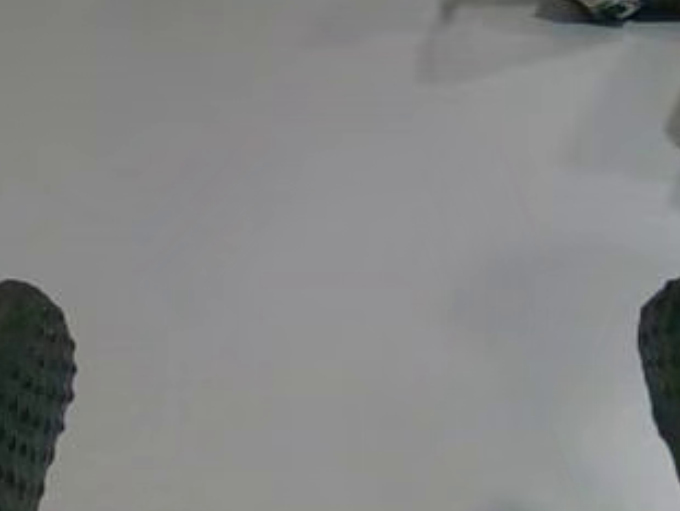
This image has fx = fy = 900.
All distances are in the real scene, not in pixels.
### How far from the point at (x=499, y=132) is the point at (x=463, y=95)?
1.4 inches

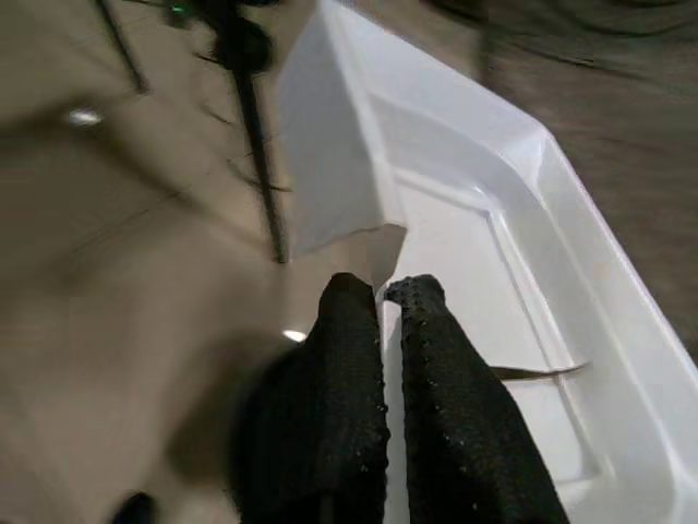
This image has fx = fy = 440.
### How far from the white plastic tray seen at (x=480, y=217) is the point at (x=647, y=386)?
3.7 inches

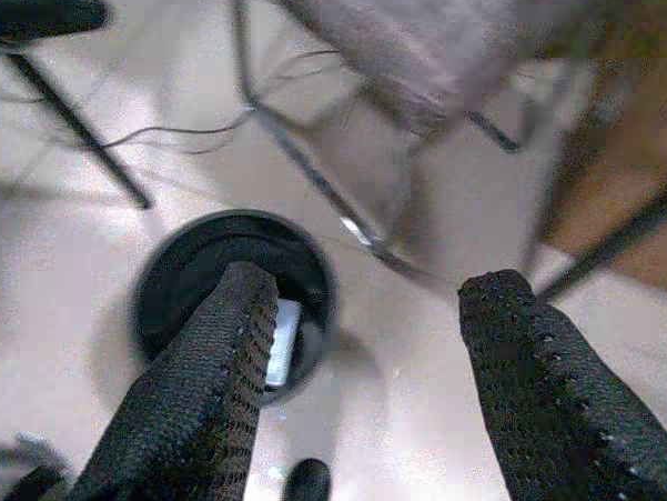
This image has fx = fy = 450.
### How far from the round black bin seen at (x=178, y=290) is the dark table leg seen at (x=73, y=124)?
11.1 inches

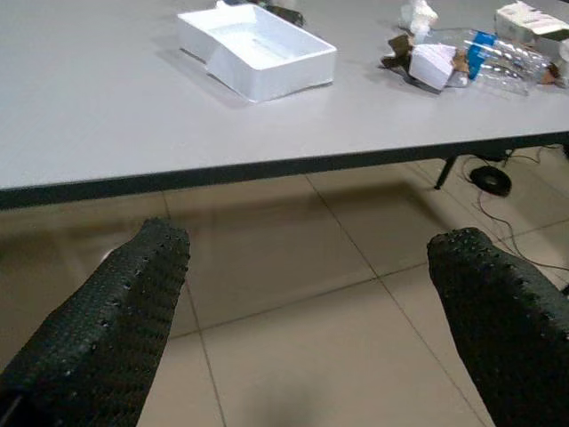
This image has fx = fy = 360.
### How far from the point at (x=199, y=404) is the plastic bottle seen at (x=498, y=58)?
33.2 inches

